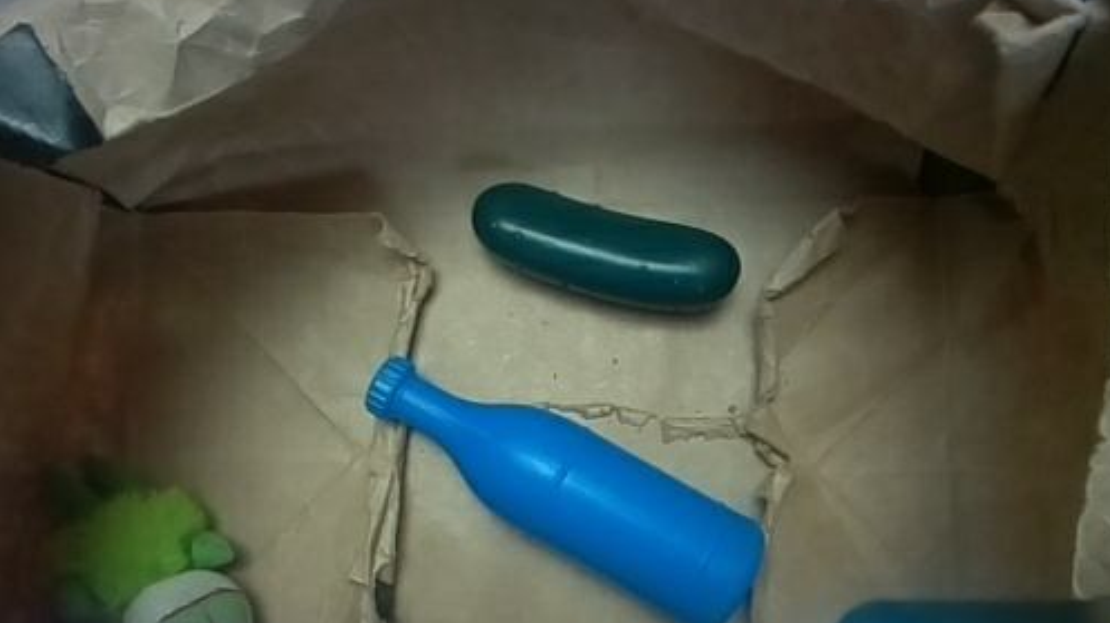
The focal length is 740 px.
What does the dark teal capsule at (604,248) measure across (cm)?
2 cm
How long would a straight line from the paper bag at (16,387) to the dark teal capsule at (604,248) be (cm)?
16 cm
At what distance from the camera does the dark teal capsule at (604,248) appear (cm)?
19 cm
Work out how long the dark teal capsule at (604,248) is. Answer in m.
0.07 m
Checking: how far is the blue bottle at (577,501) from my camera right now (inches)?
7 in
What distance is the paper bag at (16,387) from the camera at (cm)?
19 cm
